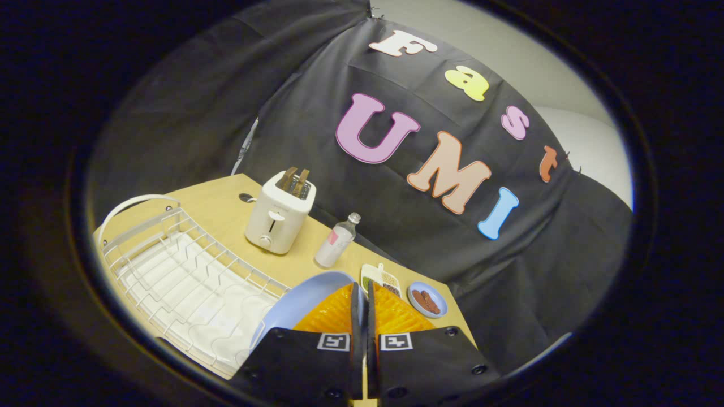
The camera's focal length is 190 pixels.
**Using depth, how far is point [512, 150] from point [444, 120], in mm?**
Approximately 423 mm.

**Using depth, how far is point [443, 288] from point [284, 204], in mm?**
Approximately 793 mm.

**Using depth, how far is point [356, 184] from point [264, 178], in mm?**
Approximately 424 mm.

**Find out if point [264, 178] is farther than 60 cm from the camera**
Yes.

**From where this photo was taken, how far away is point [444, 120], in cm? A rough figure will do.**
Approximately 67 cm.

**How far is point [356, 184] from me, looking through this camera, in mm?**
Approximately 770 mm.

